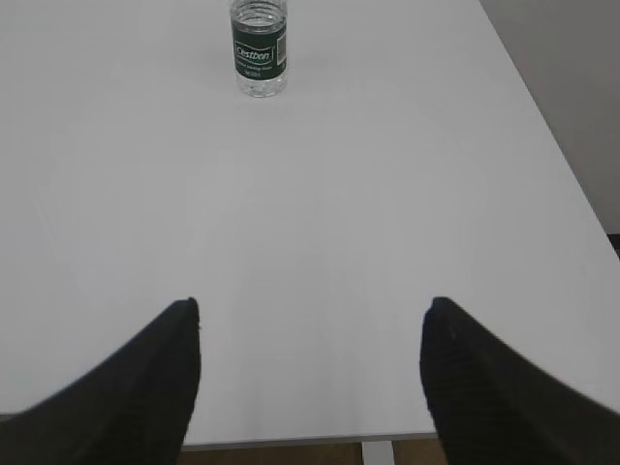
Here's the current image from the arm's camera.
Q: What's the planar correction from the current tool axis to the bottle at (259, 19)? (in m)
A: Left 0.040 m and up 0.054 m
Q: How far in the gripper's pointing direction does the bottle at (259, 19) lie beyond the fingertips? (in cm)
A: ~41.4 cm
